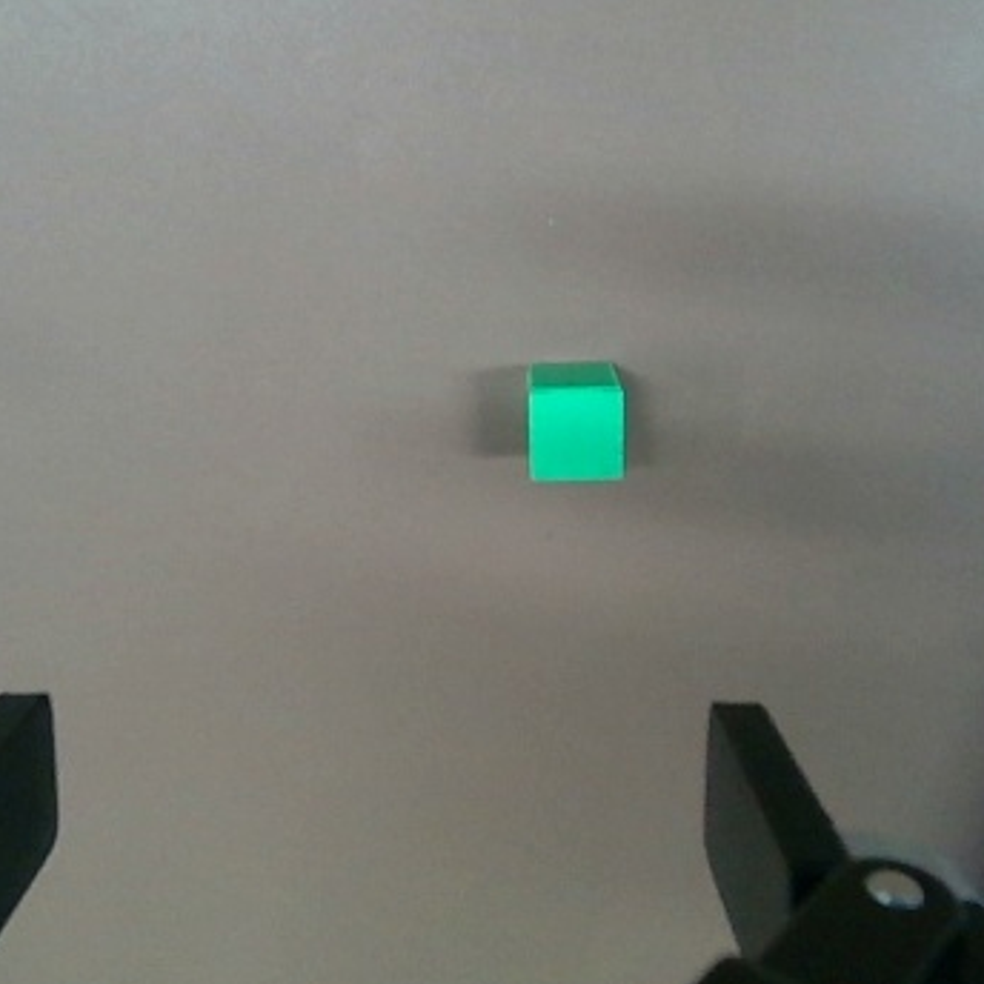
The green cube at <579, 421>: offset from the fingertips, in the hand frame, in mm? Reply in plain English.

The end effector reaches the green cube at <579, 421> with its fingertips after moving 55 millimeters right, 17 millimeters up and 234 millimeters forward.

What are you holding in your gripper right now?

Nothing

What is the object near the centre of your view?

A green cube

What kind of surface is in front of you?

It is a plain, smooth, greyish-beige surface.

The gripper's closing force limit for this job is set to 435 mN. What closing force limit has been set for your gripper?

435 mN

